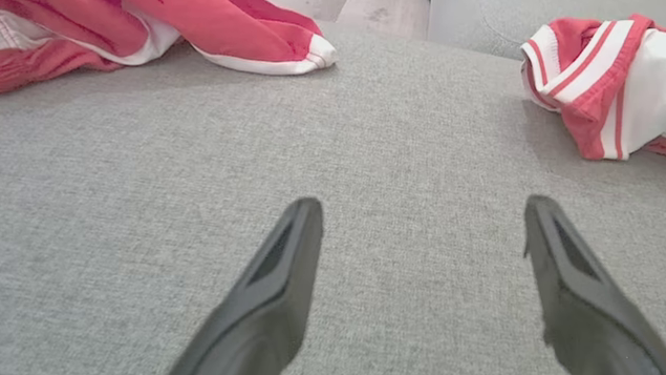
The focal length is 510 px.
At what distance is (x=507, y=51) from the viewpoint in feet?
1.969

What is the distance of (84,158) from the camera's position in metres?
0.245

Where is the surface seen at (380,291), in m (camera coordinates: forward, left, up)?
(0.198, -0.018, -0.040)

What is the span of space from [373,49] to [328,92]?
93 mm

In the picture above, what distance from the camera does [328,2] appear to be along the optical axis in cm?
159.5

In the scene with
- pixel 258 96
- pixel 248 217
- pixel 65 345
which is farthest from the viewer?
pixel 258 96

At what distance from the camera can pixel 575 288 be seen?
0.075m

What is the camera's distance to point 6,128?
0.849 feet

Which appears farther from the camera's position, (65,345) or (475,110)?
(475,110)

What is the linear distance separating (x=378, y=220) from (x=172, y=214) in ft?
0.276

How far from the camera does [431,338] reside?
0.185 metres

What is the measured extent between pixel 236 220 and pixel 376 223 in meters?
0.058

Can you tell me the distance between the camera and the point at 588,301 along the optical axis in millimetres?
72

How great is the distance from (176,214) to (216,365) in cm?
15.8

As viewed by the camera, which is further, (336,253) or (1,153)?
(1,153)

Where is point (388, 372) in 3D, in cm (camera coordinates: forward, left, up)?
(17.5, -1.9, -6.3)

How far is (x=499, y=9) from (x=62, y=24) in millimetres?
542

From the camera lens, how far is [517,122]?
309mm

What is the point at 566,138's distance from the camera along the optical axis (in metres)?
0.299

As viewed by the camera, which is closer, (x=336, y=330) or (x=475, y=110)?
(x=336, y=330)

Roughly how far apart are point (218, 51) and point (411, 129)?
0.123 meters

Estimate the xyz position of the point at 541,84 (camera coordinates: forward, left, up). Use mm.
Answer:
(266, -114, 57)

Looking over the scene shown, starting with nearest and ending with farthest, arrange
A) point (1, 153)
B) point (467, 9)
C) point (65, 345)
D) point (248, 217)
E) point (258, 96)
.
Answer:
point (65, 345) → point (248, 217) → point (1, 153) → point (258, 96) → point (467, 9)
